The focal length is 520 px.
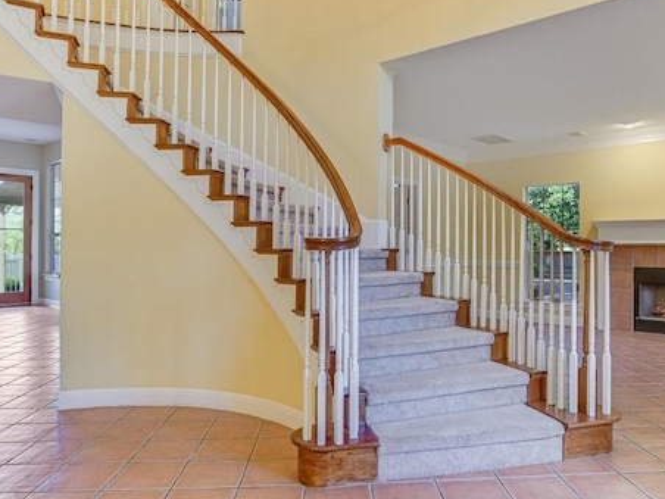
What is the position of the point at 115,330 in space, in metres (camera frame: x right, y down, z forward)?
(-1.57, 0.59, 3.98)

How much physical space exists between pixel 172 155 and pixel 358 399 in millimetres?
2242

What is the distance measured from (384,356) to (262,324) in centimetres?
93

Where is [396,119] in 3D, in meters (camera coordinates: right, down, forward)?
(0.77, -1.55, 6.17)

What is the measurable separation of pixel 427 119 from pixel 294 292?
12.1 feet

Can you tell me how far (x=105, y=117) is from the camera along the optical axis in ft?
12.7

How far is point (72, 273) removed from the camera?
13.0 ft

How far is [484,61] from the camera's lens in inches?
160

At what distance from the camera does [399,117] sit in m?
6.02

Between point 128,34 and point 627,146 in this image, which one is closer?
point 128,34

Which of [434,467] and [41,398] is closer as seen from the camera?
[434,467]

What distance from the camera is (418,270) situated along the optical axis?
13.5ft

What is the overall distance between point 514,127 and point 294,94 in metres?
3.14

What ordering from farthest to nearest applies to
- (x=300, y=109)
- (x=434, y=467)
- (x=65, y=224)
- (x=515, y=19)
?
1. (x=300, y=109)
2. (x=65, y=224)
3. (x=515, y=19)
4. (x=434, y=467)

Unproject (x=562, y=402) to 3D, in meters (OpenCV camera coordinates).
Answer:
(1.37, 0.91, 3.01)

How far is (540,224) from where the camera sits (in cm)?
306

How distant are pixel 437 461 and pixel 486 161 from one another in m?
6.51

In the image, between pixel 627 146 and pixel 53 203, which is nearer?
pixel 627 146

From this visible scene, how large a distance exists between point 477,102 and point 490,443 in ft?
12.1

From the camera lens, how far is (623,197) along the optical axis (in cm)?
692

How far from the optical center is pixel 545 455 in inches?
109

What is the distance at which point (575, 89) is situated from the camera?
4.76 meters

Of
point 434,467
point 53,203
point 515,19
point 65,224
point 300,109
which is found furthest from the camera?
point 53,203
